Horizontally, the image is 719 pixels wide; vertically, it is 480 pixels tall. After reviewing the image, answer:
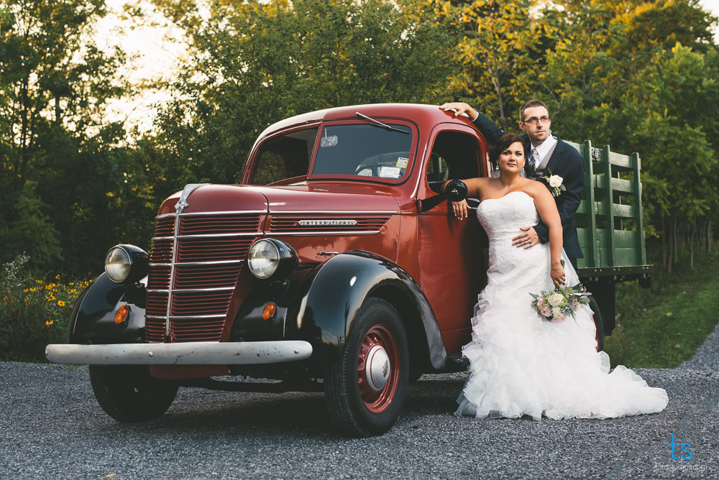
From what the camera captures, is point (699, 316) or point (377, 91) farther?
point (699, 316)

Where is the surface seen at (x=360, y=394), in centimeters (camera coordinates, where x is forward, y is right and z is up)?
(431, 1, -95)

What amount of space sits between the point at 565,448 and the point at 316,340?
4.97 ft

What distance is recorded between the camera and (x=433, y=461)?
3691 millimetres

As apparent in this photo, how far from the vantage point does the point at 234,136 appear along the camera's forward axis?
14.5m

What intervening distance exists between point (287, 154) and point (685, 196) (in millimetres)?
22615

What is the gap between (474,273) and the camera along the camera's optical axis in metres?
5.73

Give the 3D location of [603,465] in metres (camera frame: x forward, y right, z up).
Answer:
(3.53, 1.23, -1.13)

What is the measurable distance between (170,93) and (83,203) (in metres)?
6.95

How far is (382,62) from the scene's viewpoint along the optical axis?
15.1m

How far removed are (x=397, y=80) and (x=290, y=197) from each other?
11.4 m

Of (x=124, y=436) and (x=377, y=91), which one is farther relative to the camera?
(x=377, y=91)

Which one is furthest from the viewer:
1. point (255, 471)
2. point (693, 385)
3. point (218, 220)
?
point (693, 385)

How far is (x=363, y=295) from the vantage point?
4180 mm

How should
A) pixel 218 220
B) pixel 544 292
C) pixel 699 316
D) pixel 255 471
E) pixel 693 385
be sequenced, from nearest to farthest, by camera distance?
1. pixel 255 471
2. pixel 218 220
3. pixel 544 292
4. pixel 693 385
5. pixel 699 316

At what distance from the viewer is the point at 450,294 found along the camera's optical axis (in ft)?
17.8

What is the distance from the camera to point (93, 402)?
6270mm

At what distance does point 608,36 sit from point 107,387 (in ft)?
53.8

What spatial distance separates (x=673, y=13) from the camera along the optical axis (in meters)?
30.3

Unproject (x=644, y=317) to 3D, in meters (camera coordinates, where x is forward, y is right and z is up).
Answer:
(19.00, 7.71, -2.09)

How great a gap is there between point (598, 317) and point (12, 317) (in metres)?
7.13

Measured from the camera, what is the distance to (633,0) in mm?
31312

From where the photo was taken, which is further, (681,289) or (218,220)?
(681,289)
